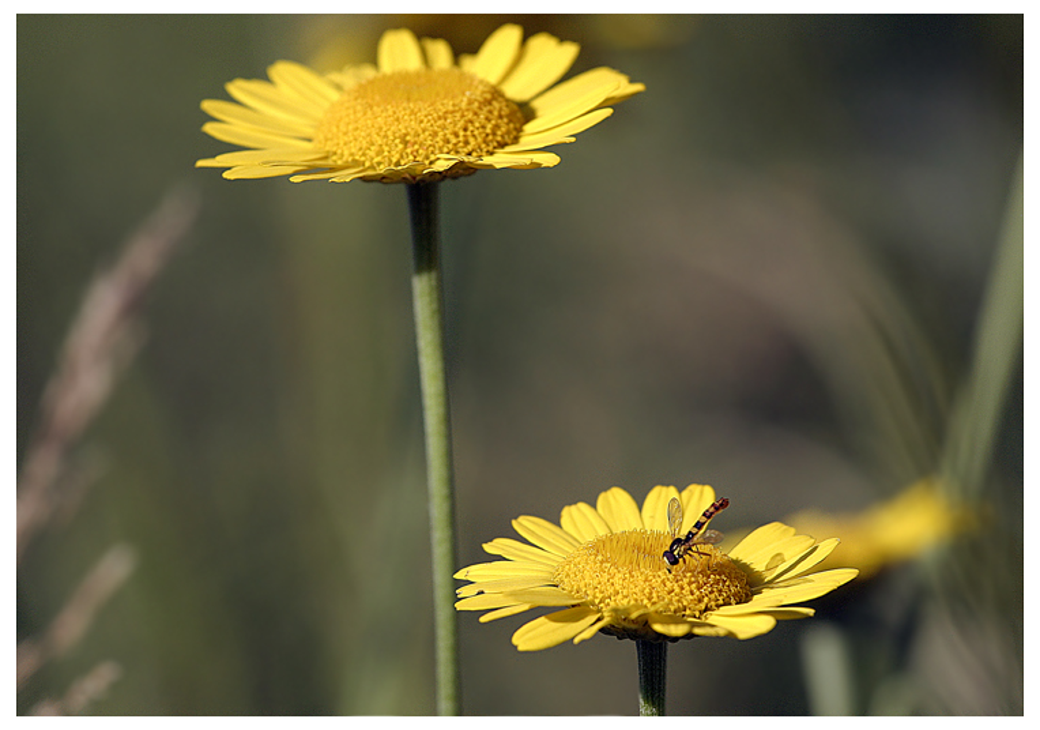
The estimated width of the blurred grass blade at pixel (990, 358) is 0.004 metres.
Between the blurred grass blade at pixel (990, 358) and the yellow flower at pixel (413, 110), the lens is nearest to the yellow flower.
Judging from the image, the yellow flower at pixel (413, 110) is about 0.036 metres long.
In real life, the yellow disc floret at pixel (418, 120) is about 0.016 metres long.
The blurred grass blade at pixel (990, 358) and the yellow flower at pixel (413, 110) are 0.067 metres apart.
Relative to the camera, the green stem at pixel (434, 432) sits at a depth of 0.104 metres.
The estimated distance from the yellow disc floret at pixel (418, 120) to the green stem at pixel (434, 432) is 0.025 metres.
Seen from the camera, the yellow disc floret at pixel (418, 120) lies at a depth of 0.108 metres.
